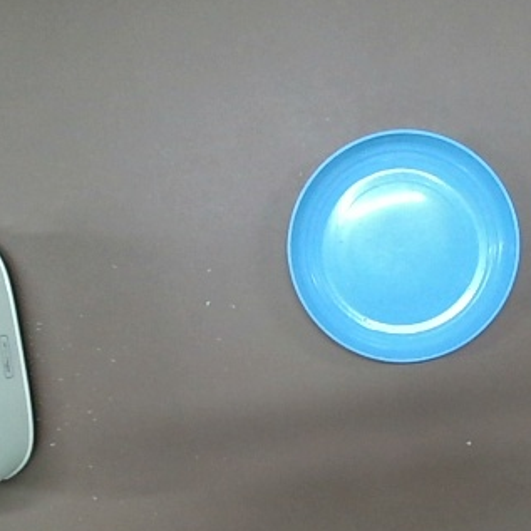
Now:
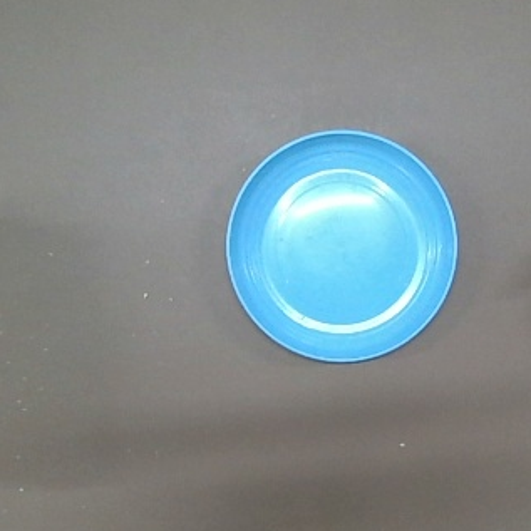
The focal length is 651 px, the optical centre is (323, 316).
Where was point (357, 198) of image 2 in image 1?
[415, 197]
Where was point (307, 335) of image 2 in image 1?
[371, 337]
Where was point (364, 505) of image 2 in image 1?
[432, 504]
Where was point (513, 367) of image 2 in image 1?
out of view
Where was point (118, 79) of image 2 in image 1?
[173, 91]
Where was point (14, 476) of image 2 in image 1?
[87, 485]
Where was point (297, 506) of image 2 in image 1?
[365, 508]
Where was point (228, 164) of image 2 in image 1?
[285, 170]
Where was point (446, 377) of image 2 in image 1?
[511, 374]
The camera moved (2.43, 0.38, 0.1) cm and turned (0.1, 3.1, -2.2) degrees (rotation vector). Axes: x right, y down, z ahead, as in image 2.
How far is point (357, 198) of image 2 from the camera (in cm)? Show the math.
In image 1: (415, 197)
Lens distortion: small
Corrected for the turn = (415, 197) rotated by (-0.1, -3.1, 2.2) degrees = (384, 202)
Disparity in x = 384 − 357 = 27 px
Pixels from centre = 384 − 323 = 61 px
Depth = (focal length × move right − pixels from centre × move ahead) / disparity = (651 × 2.43 − 61 × 0.1) / 27 = (1581.93 − 6.1) / 27 = 1575.83 / 27 = 58.4 cm
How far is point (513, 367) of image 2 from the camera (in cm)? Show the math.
In image 1: out of view, so can't triangulate
Depth by eye ≈ 59.8 cm
